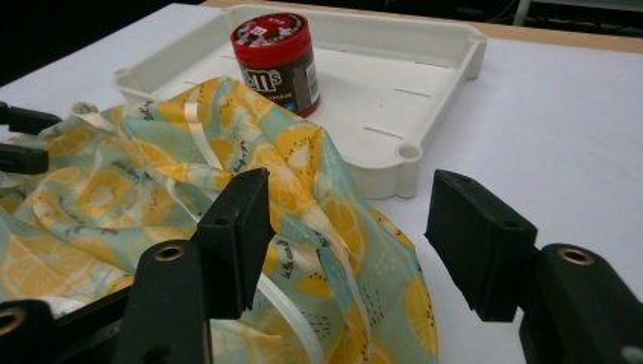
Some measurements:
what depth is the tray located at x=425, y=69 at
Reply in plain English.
That's 32.9 centimetres.

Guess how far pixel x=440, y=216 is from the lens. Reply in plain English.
It's 9.6 centimetres away.

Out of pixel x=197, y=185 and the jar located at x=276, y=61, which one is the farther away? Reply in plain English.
The jar located at x=276, y=61 is further away.

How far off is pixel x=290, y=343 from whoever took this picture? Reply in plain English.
Somewhere near 14.6 centimetres.

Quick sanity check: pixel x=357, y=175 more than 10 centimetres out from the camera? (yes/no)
yes

